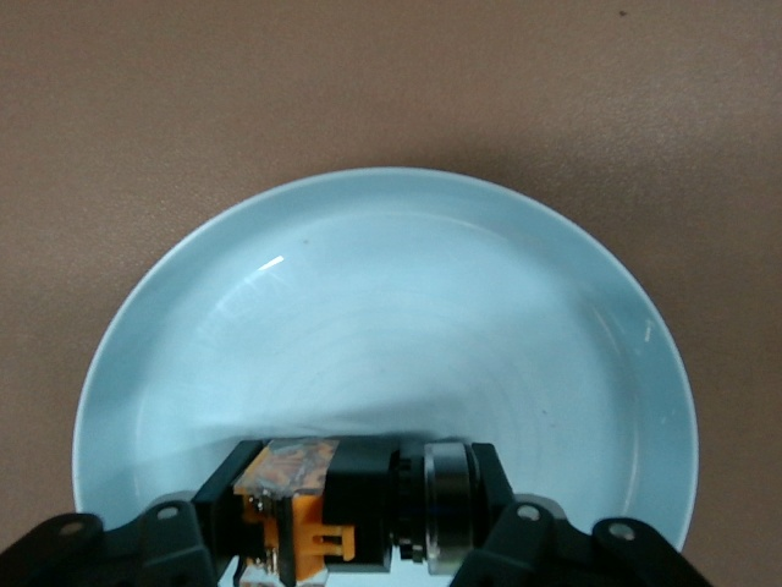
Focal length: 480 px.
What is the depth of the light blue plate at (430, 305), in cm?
13.8
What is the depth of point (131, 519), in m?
0.15
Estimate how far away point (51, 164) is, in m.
0.14
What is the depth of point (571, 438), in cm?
15.6
